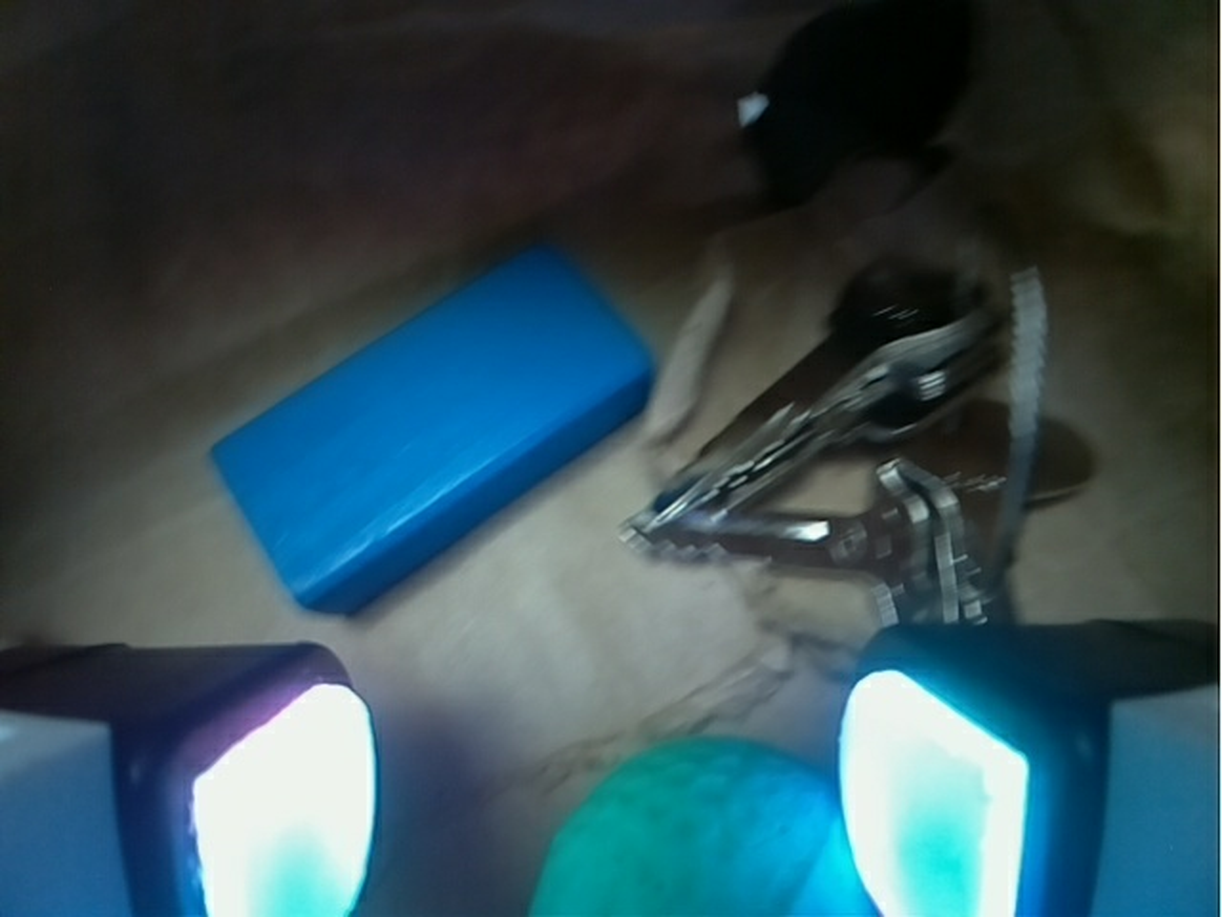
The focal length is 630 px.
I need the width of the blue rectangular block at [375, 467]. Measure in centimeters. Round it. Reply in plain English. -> From the image, the width of the blue rectangular block at [375, 467] is estimated at 3 centimeters.
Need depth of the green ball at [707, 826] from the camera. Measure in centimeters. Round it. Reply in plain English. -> Looking through the camera, the green ball at [707, 826] is about 6 centimeters away.
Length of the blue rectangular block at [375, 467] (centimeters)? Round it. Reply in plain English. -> The longest visible dimension of the blue rectangular block at [375, 467] is 6 centimeters.
